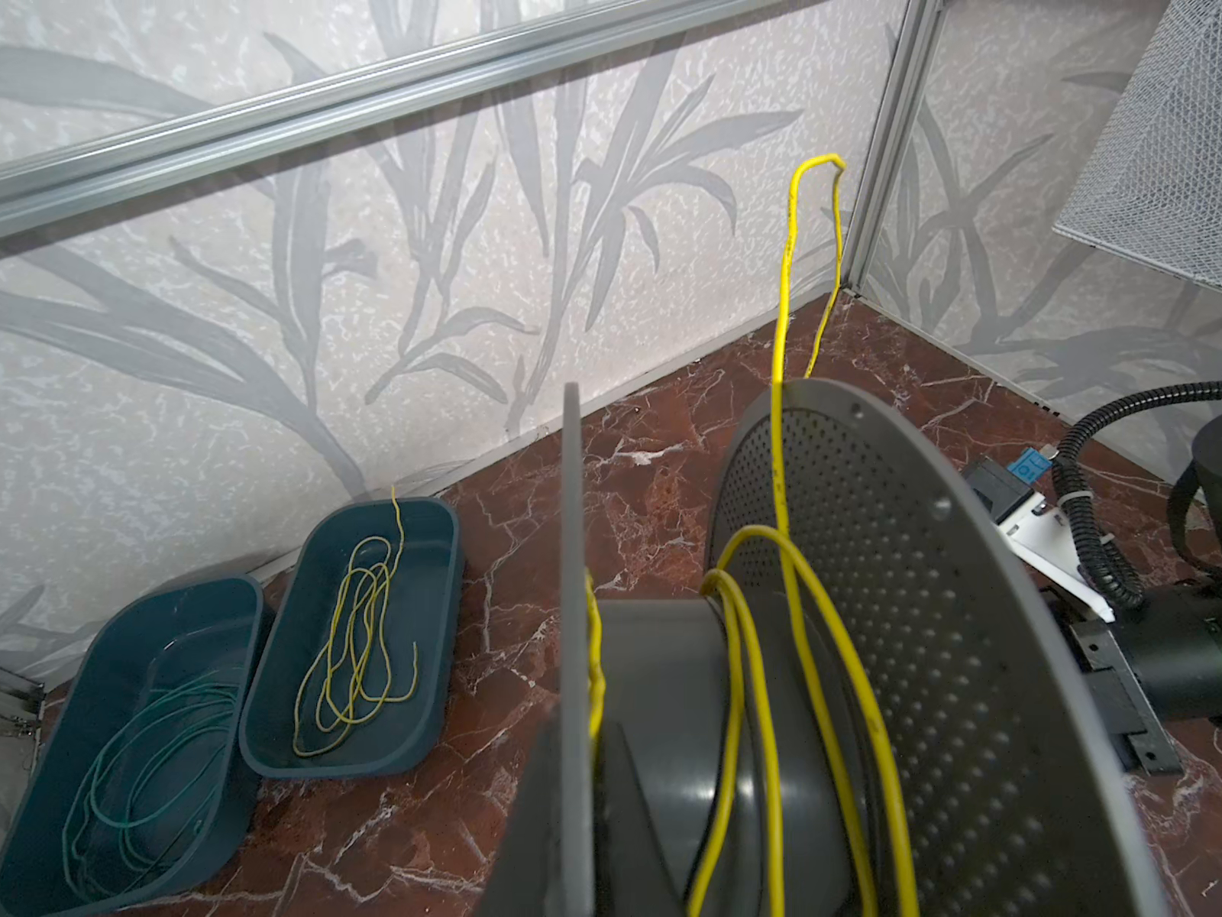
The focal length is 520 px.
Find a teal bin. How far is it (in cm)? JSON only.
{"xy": [191, 632], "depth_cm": 53.8}
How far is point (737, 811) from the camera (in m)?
0.111
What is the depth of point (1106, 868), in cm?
6.3
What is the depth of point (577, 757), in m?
0.064
